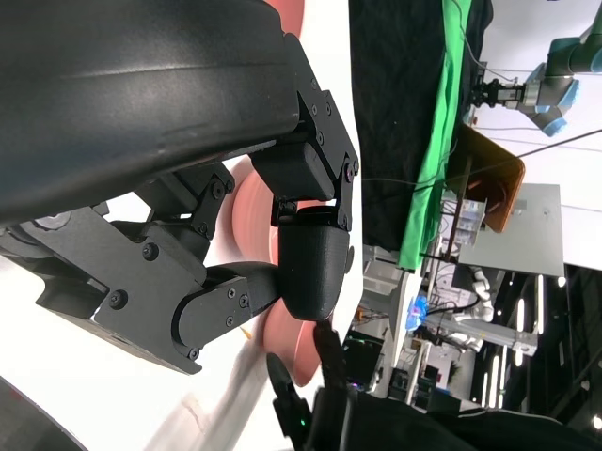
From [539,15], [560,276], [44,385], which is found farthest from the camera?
[539,15]

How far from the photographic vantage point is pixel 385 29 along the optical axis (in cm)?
85.1

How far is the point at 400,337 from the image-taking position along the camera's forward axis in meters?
1.48

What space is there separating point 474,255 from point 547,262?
26.3 cm

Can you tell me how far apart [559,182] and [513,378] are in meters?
3.14

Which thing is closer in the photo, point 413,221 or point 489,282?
point 413,221

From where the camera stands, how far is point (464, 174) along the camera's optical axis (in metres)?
1.24

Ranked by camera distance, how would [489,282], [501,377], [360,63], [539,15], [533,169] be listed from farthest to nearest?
1. [501,377]
2. [489,282]
3. [533,169]
4. [539,15]
5. [360,63]

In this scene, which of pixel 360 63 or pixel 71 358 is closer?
pixel 71 358

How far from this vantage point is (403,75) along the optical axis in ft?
2.97

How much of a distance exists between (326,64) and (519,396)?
4960mm

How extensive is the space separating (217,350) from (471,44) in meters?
1.20

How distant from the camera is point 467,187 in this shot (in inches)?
48.12

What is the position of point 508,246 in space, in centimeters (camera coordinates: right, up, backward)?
(81.1, -8.5, -148.6)

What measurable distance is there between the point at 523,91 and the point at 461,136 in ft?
0.80

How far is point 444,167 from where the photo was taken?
113.8 cm

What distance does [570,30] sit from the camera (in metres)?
1.76

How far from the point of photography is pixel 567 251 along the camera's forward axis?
8.093ft

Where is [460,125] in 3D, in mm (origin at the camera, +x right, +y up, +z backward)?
(549, 357, -1320)

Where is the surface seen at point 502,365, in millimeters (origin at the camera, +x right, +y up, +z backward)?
(2301, -1635, -4324)

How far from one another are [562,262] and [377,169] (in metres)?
0.91

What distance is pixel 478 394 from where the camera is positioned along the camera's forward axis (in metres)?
4.23

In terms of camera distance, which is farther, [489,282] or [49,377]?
[489,282]
